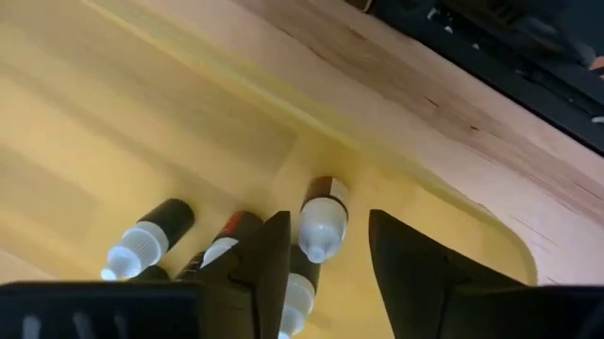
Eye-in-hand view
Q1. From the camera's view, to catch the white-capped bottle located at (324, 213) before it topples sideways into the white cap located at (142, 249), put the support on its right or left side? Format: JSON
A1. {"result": "left"}

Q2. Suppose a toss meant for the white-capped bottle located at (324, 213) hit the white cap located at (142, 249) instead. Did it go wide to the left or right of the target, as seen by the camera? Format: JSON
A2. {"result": "left"}

